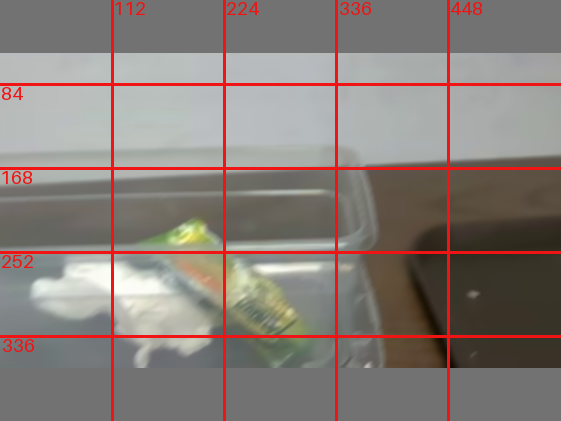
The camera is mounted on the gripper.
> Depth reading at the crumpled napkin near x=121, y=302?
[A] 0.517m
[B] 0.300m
B
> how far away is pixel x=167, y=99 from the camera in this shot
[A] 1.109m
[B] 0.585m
B
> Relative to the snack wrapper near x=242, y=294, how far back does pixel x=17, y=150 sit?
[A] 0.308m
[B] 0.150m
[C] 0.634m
A
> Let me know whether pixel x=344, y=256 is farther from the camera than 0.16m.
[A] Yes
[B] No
A
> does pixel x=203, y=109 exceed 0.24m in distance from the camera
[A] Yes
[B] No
A
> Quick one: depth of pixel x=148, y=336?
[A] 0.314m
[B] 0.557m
A
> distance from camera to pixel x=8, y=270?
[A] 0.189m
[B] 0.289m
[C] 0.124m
B
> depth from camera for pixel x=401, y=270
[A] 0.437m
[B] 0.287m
A
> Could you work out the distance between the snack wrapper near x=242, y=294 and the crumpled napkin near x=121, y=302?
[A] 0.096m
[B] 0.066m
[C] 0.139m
B
